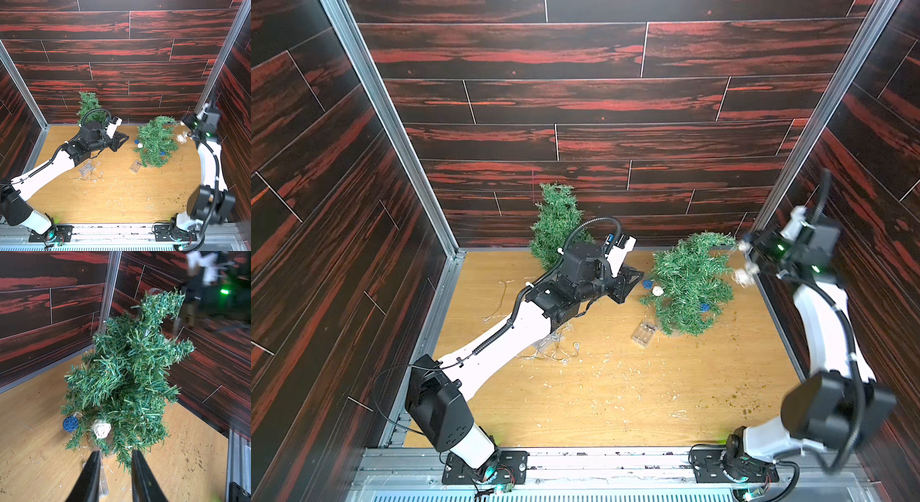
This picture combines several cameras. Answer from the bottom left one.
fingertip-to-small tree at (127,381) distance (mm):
145
